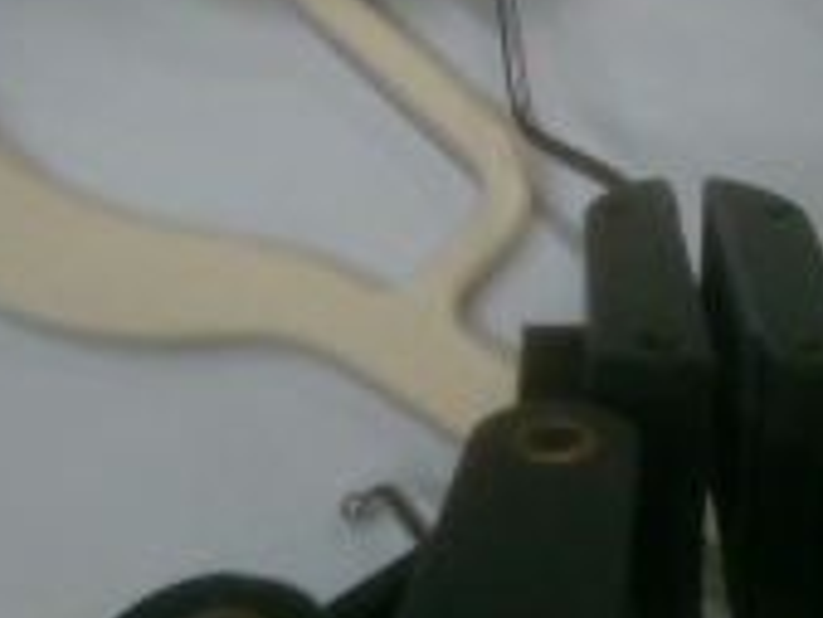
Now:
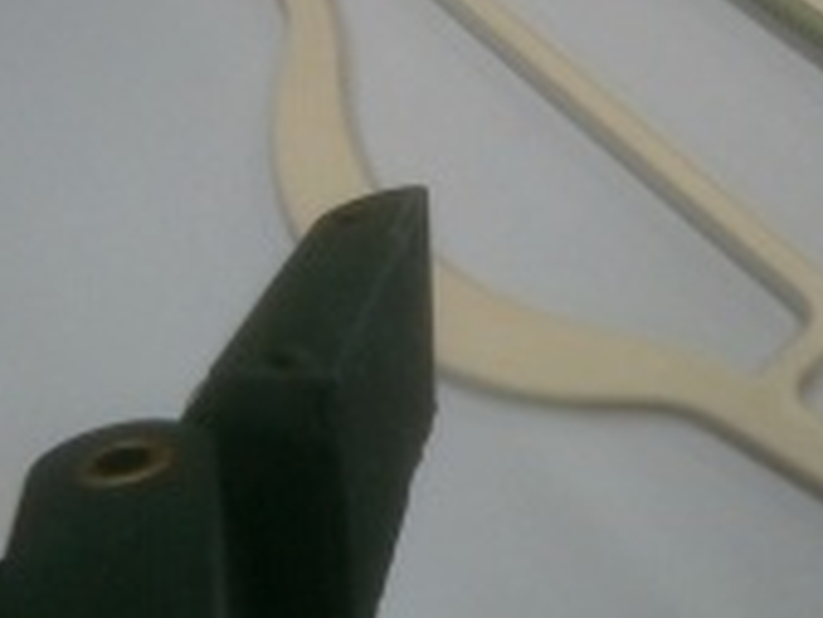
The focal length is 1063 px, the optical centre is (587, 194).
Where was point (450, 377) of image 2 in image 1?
[7, 313]
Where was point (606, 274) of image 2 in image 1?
[221, 149]
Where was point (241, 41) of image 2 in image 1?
out of view
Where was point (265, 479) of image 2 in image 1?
on the gripper
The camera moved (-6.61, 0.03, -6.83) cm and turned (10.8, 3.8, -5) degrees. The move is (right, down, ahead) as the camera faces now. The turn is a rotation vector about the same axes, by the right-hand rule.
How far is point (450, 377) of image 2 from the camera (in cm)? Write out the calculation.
Same point in image 1: (7, 313)
Lens distortion: small
Corrected for the turn = (7, 313) rotated by (-10.8, -3.8, 5) degrees = (-130, 473)
Parallax in x = -130 − 450 = -580 px
Pixels from centre = -130 − 587 = -717 px
Depth = (focal length × move right − pixels from centre × move ahead) ÷ parallax = (1063 × (-6.61) − (-717) × (-6.83)) ÷ (-580) = (-7026.43 − 4897.11) ÷ (-580) = -11923.54 ÷ (-580) = 20.6 cm
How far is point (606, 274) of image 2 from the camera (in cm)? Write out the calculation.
Same point in image 1: (221, 149)
Lens distortion: small
Corrected for the turn = (221, 149) rotated by (-10.8, -3.8, 5) degrees = (134, 316)
Parallax in x = 134 − 606 = -472 px
Pixels from centre = 134 − 587 = -453 px
Depth = (focal length × move right − pixels from centre × move ahead) ÷ parallax = (1063 × (-6.61) − (-453) × (-6.83)) ÷ (-472) = (-7026.43 − 3093.99) ÷ (-472) = -10120.42 ÷ (-472) = 21.4 cm
